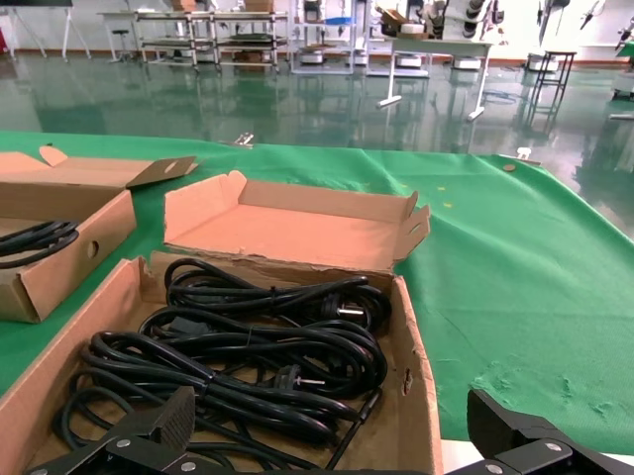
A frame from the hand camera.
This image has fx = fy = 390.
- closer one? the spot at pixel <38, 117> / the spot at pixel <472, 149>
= spot at pixel <472, 149>
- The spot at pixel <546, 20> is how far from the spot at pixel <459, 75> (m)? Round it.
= 0.9
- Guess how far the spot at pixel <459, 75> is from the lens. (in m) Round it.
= 4.1
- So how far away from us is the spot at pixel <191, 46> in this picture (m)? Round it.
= 4.6
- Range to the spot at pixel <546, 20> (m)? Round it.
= 3.6
